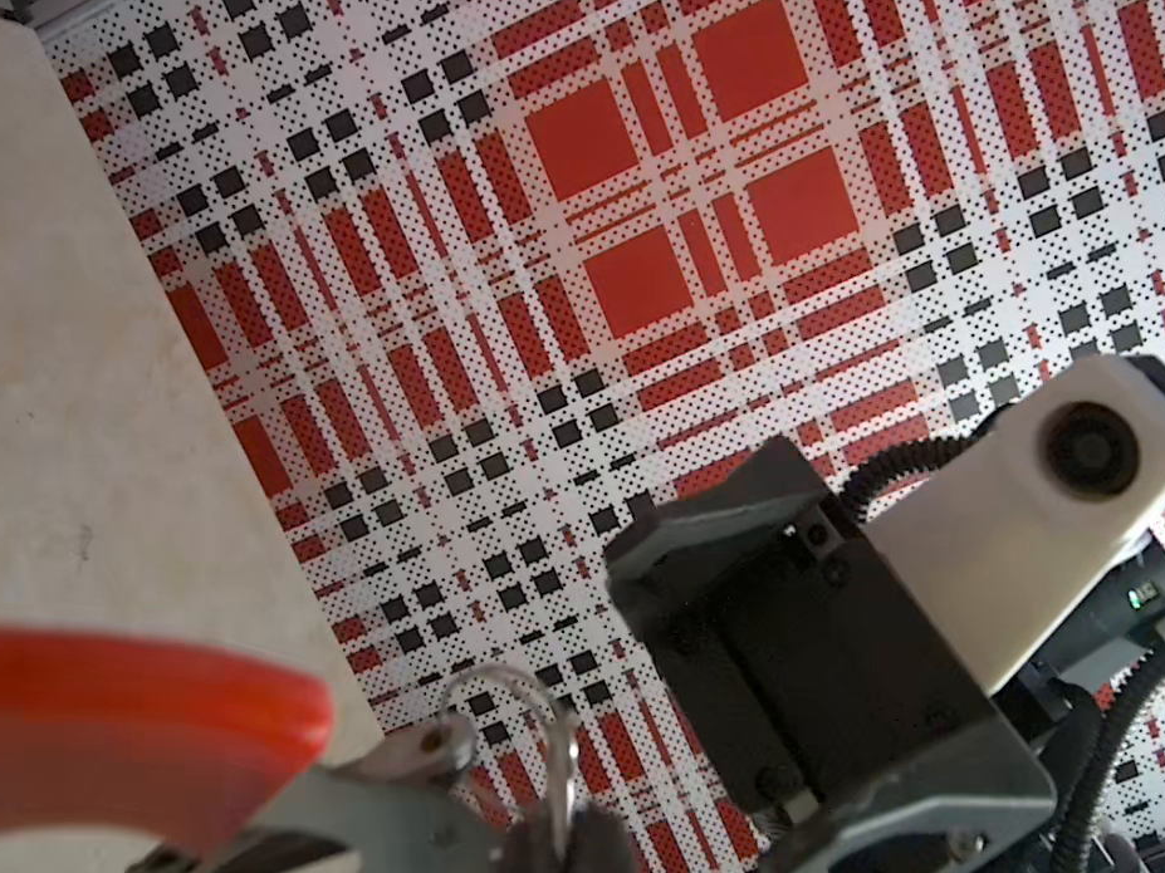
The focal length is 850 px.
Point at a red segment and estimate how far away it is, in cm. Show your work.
Location: (752, 63)
Endpoints: (706, 78), (793, 38)
Size in pixels = sqrt((793 - 706)^2 + (78 - 38)^2) = 96 px
Real size ≈ 7.1 cm
Depth = focal length * real size / size in pixels = 850 * 7.1 / 96 = 62.9 cm
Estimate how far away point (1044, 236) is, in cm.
67.1
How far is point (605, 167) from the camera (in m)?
0.670
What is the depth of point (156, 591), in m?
0.501
